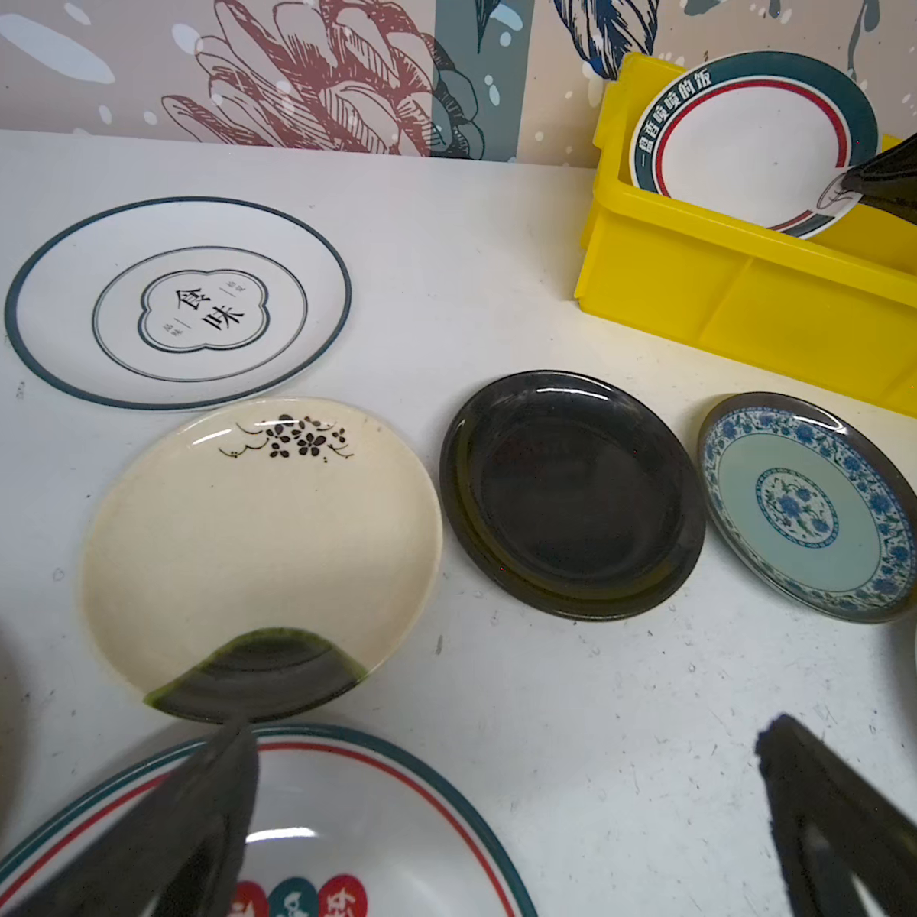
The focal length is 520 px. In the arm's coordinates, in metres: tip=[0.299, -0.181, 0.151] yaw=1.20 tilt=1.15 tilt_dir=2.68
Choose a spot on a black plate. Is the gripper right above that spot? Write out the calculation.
Black plate: pixel (570, 491)
Spot straight below the gripper: (436, 817)
Error right in the picture ≈ 0.067 m
Error up in the picture ≈ 0.148 m
Picture right, in the arm's axes = (cos(yaw), sin(yaw)) = (cos(1.20), sin(1.20)) = (0.362, 0.932)
Picture up, in the arm's axes = (-sin(yaw), cos(yaw)) = (-0.932, 0.362)
Move = error right × picture right + error up × picture up = 0.067 × (0.362, 0.932) + 0.148 × (-0.932, 0.362) = (-0.114, 0.116) m
Target = tip + move = (0.299, -0.181) + (-0.114, 0.116) = (0.185, -0.065) m
Length of the move = √((-0.114)² + 0.116²) = 0.163 m
Lined up (within 0.02 m)? 0.163 ≥ 0.02, so no
